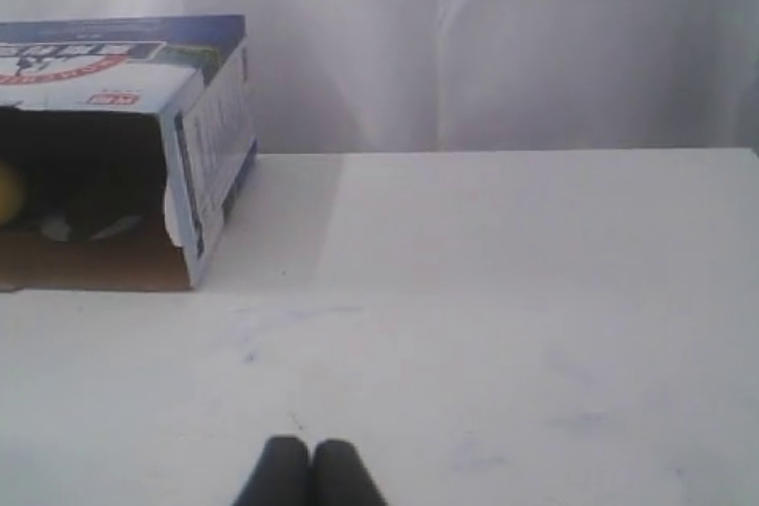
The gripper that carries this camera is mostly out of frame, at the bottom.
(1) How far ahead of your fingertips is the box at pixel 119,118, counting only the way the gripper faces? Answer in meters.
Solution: ~0.387 m
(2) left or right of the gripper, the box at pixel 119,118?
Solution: left
